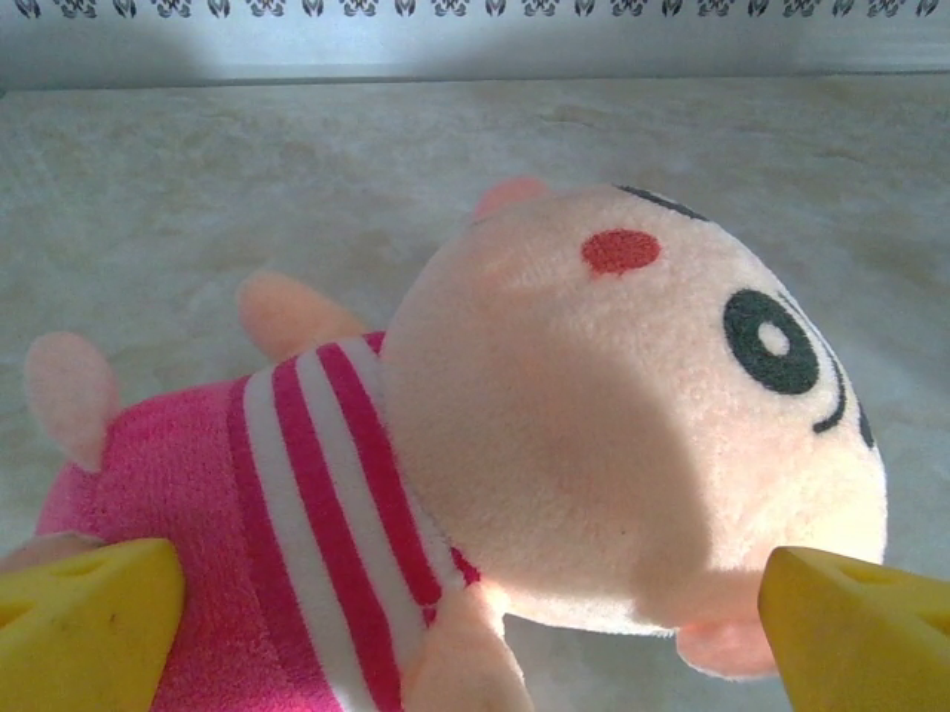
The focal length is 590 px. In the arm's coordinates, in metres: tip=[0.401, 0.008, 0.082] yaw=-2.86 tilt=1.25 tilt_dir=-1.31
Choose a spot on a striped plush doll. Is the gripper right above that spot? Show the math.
Striped plush doll: pixel (594, 430)
Going straight down, the gripper lands at: (466, 609)
Error right in the picture ≈ 0.021 m
Error up in the picture ≈ 0.021 m
Picture right, in the arm's axes = (cos(yaw), sin(yaw)) = (cos(-2.86), sin(-2.86)) = (-0.961, -0.278)
Picture up, in the arm's axes = (-sin(yaw), cos(yaw)) = (0.278, -0.961)
Move = error right · picture right + error up · picture up = 0.021 · (-0.961, -0.278) + 0.021 · (0.278, -0.961) = (-0.014, -0.026) m
Target = tip + move = (0.401, 0.008) + (-0.014, -0.026) = (0.387, -0.018) m
Distance to move = √((-0.014)² + (-0.026)²) = 0.030 m
Lined up (within 0.02 m)? 0.030 ≥ 0.02, so no
